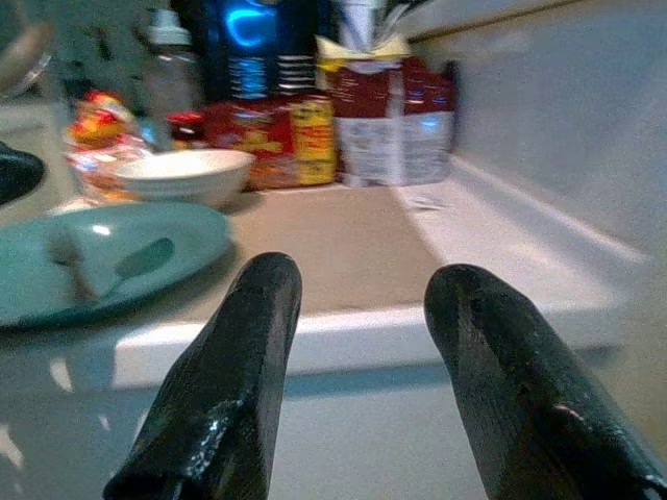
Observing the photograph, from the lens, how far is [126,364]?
254 mm

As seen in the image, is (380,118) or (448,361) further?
(380,118)

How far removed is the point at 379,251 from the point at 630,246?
180mm

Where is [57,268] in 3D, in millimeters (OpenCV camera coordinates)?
(-224, 17, 340)

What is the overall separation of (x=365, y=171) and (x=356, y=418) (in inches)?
13.38

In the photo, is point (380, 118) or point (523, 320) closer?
point (523, 320)

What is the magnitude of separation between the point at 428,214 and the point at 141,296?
0.966 ft

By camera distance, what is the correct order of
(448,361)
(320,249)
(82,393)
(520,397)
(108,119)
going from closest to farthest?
(520,397) < (448,361) < (82,393) < (320,249) < (108,119)

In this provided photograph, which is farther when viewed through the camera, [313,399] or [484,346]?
[313,399]

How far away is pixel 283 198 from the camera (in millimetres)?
529

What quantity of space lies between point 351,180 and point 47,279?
14.28 inches

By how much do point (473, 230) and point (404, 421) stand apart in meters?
0.19

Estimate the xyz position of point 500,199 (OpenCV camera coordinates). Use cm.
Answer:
(17.1, -4.9, 43.2)

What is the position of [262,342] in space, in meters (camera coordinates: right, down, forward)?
(-0.011, 0.015, 0.066)

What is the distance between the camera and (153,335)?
260mm

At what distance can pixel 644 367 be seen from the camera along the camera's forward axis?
0.957 ft

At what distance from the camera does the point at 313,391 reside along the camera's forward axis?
0.928 ft

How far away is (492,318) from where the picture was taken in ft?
0.24

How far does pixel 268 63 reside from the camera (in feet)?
2.19

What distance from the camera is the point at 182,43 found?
611 millimetres

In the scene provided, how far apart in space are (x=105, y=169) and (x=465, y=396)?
56.9 centimetres

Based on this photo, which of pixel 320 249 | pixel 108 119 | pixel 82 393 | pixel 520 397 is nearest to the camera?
pixel 520 397

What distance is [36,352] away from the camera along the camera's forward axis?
0.25 meters
